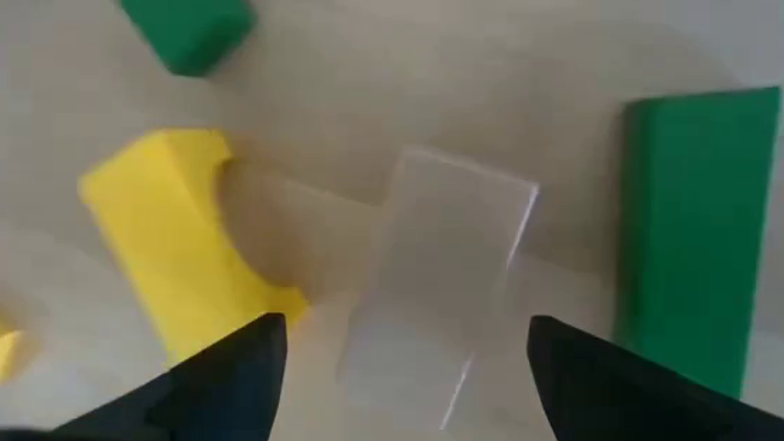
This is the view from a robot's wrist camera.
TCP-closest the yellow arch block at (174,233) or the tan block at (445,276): The tan block.
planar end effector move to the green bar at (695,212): 6 centimetres right, 3 centimetres up.
